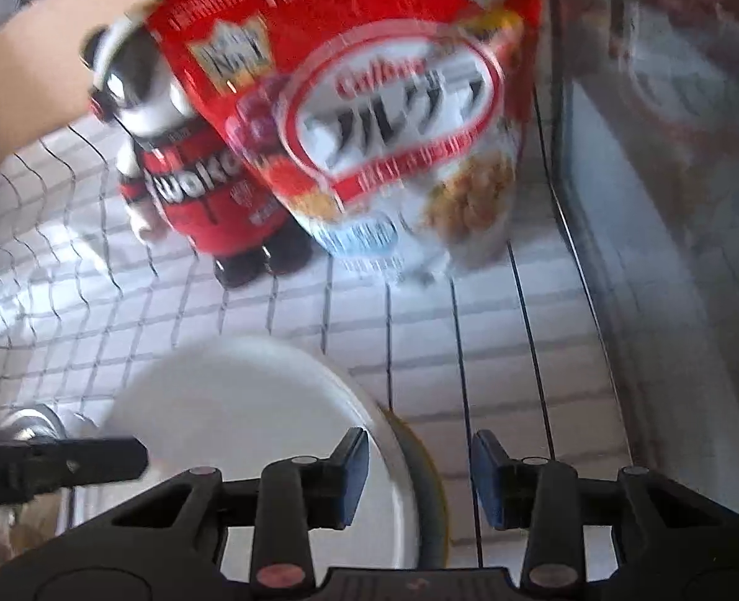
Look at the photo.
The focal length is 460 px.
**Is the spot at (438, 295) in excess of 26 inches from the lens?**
no

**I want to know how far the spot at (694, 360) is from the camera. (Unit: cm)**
Maybe 14.8 centimetres.

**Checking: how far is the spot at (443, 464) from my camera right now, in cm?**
Somewhere near 25.8 centimetres.

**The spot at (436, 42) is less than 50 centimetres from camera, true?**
yes

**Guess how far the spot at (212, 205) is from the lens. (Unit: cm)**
I'd say 30.6 centimetres.

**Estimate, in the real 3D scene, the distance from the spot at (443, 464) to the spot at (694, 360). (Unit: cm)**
Around 15.7 centimetres.

